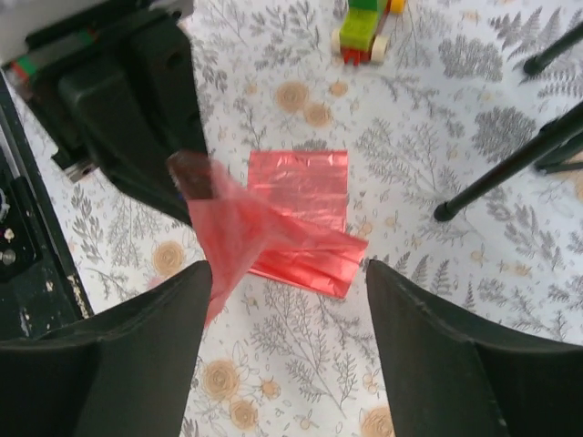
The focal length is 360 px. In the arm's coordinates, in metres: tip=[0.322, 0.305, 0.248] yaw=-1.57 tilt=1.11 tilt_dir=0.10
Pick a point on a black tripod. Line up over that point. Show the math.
Black tripod: at (557, 143)
Where the gripper would land: (335, 289)
Gap right in the picture ≈ 0.147 m
Gap up in the picture ≈ 0.078 m
Picture right, in the arm's axes = (cos(yaw), sin(yaw)) = (cos(-1.57), sin(-1.57)) = (0.001, -1.000)
Picture up, in the arm's axes = (-sin(yaw), cos(yaw)) = (1.000, 0.001)
Move = gap right × picture right + gap up × picture up = 0.147 × (0.001, -1.000) + 0.078 × (1.000, 0.001) = (0.078, -0.147) m
New position = tip + move = (0.322, 0.305) + (0.078, -0.147) = (0.400, 0.158) m
Length of the move = √(0.078² + (-0.147)²) = 0.166 m
Lined up before the move (within 0.02 m)? 0.166 ≥ 0.02, so no
